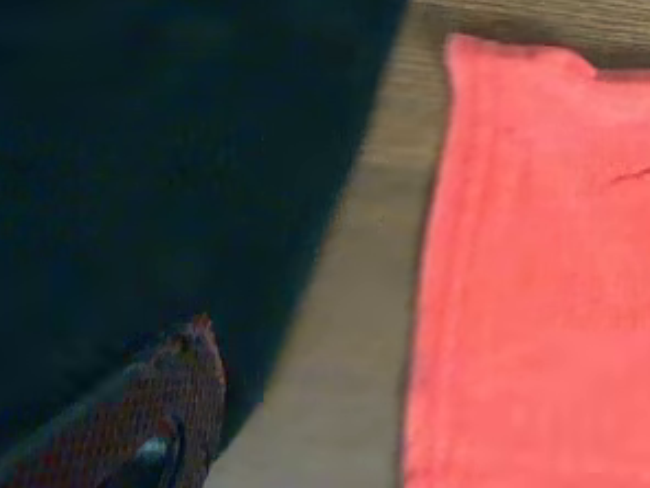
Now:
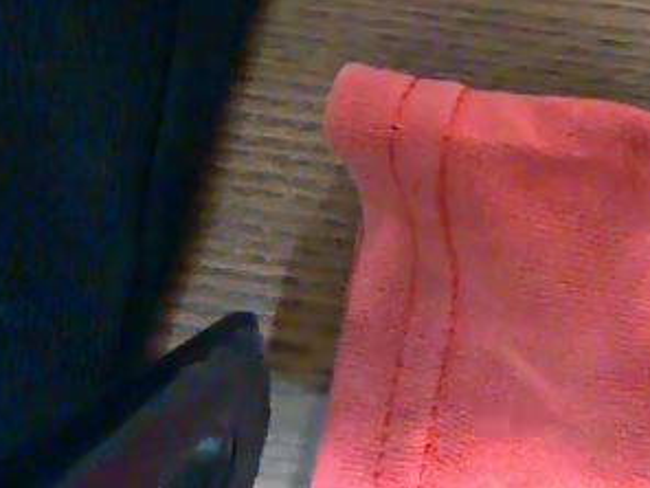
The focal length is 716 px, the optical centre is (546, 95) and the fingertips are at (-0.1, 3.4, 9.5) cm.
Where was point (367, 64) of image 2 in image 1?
[459, 33]
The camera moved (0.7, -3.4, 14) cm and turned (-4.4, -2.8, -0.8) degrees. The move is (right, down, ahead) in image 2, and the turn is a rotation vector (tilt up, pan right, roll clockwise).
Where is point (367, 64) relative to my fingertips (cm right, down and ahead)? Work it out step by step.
Match in image 1: (459, 33)
Lens distortion: small
Without the rotation = (459, 33) rotated by (4.4, 2.8, 0.8) degrees = (495, -23)
Shift in x = 495 - 367 = 128 px
Pixels from centre = 495 - 546 = -51 px
Depth = (focal length * move right - pixels from centre * move ahead) / shift = (716 * 0.7 - (-51) * 14) / 128 = (501.2 - (-714)) / 128 = 1215.2 / 128 = 9.5 cm
Right of the camera = (x - centre x) * depth / focal length = (367 - 546) * 9.5 / 716 = -2.4 cm
Down from the camera = (y - centre y) * depth / focal length = (64 - 95) * 9.5 / 716 = -0.4 cm
From the fingertips = (right, down, depth) - fingertips = (-2.4, -0.4, 9.5) - (-0.1, 3.4, 9.5) = (-2.3, -3.8, 0.0) cm
Between the fingers? no
